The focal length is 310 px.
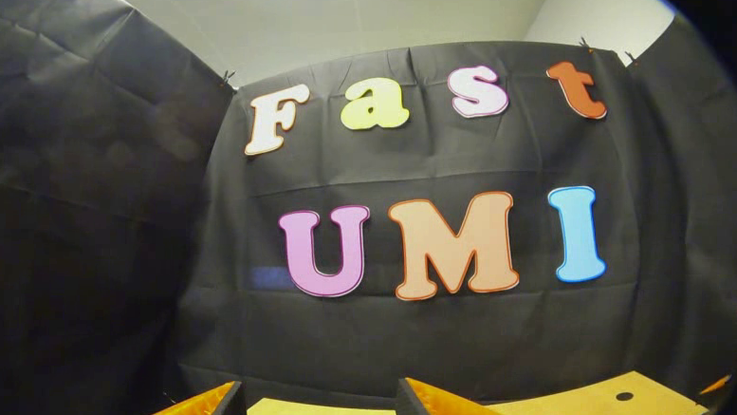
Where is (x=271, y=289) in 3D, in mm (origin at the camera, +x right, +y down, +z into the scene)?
(-292, 281, 849)

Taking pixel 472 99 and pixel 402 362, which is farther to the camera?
pixel 472 99

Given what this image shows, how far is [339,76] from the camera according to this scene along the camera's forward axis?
103.1 cm

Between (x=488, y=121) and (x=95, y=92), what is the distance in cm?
106.2

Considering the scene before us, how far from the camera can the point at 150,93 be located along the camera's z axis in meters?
0.66

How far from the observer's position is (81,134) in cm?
43.0

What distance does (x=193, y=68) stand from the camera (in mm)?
849

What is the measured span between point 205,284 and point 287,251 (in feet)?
1.07

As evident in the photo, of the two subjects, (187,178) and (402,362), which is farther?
(187,178)

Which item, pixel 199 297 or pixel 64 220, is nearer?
pixel 64 220

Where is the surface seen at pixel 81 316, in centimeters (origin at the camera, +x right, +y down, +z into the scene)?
(-64.4, 26.3, 40.0)

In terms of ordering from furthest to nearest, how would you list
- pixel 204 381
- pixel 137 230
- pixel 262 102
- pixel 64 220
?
pixel 262 102
pixel 204 381
pixel 137 230
pixel 64 220

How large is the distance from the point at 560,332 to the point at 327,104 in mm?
1086

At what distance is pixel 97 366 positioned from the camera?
40.5cm

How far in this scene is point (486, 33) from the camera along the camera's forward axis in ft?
5.00

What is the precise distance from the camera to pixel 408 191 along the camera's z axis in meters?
0.82

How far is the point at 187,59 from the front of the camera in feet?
2.65

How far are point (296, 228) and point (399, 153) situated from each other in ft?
1.31

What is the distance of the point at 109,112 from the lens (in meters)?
0.52

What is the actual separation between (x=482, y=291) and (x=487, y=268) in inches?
2.65

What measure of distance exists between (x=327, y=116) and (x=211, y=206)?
0.55 m

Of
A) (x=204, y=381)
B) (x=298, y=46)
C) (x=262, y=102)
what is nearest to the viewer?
(x=204, y=381)

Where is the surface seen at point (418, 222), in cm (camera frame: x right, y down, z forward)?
(13.4, 4.3, 78.7)
